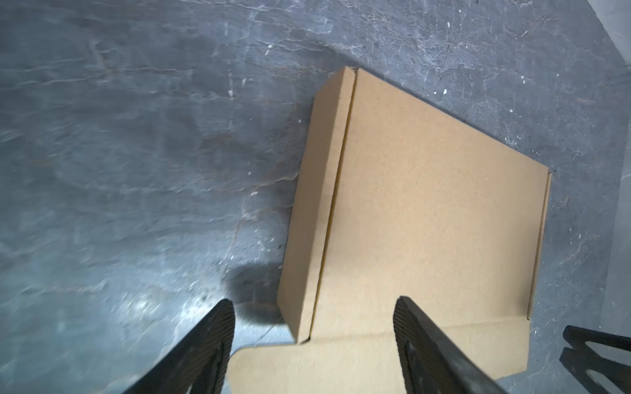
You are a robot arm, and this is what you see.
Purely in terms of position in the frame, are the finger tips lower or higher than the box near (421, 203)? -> The finger tips are lower in the frame.
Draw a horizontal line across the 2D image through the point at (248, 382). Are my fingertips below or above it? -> In the 2D image, the fingertips are above the point at (248, 382).
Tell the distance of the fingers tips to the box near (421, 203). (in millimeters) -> Something like 115 mm.
